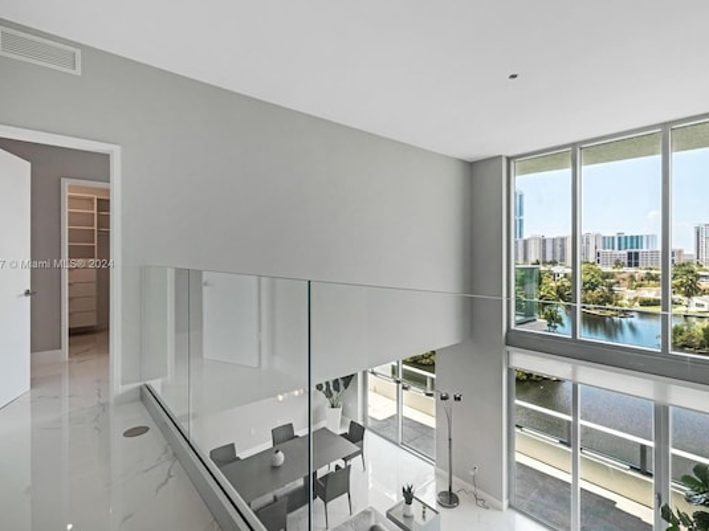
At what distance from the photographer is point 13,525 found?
4.70 feet

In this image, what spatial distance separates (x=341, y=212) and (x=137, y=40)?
6.93 ft

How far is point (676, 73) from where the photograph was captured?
2.62 m

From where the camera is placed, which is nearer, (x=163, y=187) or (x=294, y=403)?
(x=294, y=403)

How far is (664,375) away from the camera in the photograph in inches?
119

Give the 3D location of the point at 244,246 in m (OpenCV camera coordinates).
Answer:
(-0.94, -0.16, 3.11)

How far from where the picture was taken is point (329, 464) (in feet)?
5.23

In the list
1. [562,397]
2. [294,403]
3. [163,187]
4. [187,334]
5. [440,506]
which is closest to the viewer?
[294,403]

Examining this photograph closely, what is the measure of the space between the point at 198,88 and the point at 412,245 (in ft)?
9.31

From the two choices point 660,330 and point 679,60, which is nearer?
point 679,60

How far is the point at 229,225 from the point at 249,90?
1.15 m

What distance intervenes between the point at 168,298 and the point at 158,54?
1690 mm

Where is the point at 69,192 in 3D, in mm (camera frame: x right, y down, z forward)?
(-3690, -947, 4771)

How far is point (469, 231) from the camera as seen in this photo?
17.4 ft

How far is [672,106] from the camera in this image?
318 centimetres

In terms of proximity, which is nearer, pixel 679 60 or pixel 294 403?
pixel 294 403

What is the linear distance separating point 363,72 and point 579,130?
2.66 metres

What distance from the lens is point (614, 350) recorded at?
363 centimetres

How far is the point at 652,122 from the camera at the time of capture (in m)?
3.57

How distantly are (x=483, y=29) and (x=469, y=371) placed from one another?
429 cm

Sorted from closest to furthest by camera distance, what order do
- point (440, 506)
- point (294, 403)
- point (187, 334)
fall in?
point (294, 403)
point (187, 334)
point (440, 506)

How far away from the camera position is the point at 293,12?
6.84 ft

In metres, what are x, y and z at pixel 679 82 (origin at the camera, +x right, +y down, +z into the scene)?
(2.61, -1.47, 2.75)
